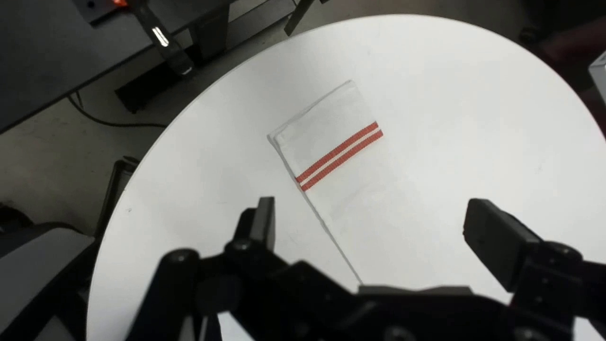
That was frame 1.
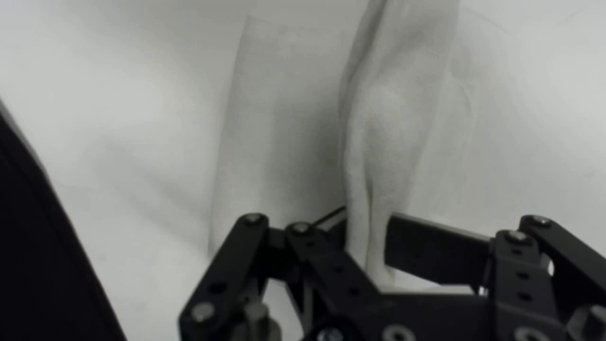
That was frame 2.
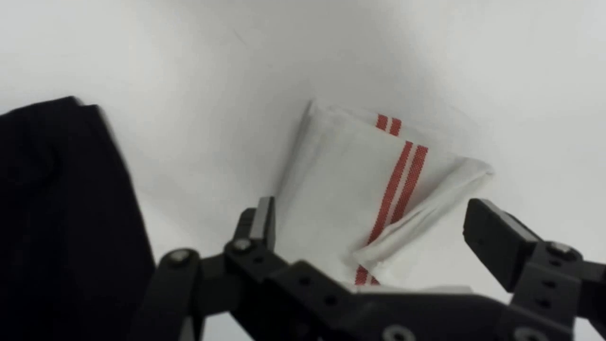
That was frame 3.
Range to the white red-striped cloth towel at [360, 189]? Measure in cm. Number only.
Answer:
31.0
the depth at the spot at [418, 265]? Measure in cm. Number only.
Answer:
37.3
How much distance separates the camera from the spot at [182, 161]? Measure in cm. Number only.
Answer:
30.9
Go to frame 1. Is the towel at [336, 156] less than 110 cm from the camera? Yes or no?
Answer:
Yes
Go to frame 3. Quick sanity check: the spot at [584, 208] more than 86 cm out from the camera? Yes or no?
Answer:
No
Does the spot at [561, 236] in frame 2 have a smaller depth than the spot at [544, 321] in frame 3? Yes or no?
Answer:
No
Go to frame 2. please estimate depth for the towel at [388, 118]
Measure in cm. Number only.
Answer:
14.5
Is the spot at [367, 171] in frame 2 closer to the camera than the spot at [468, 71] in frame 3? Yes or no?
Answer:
Yes
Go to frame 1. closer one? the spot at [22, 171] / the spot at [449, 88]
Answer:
spot at [449, 88]
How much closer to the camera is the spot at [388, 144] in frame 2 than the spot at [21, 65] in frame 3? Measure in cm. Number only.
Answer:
12.6
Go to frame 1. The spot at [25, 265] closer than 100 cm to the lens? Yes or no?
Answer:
Yes
